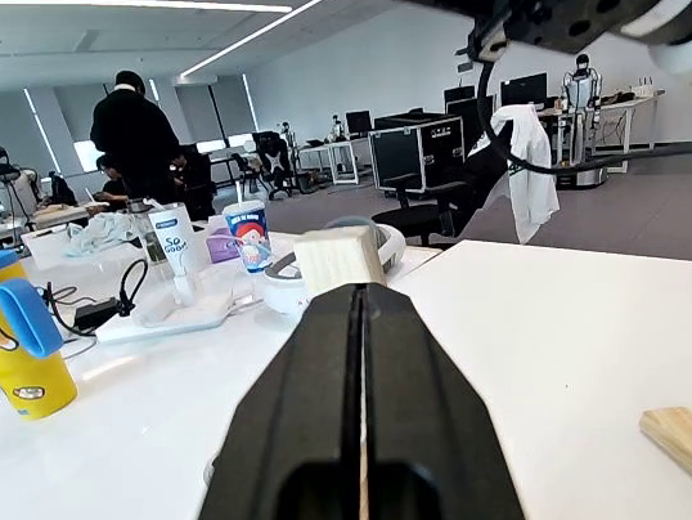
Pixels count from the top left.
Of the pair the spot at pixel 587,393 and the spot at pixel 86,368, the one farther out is the spot at pixel 86,368.
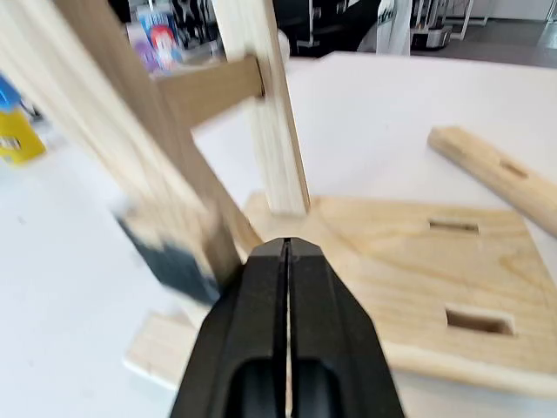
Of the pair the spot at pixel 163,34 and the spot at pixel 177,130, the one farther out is the spot at pixel 163,34.
